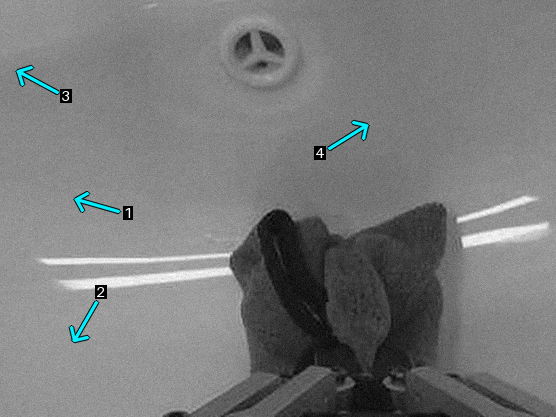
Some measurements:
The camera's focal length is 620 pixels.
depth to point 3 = 244 millimeters
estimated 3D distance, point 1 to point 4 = 133 millimeters
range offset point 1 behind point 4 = 45 millimeters
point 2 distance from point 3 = 121 millimeters
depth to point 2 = 287 millimeters
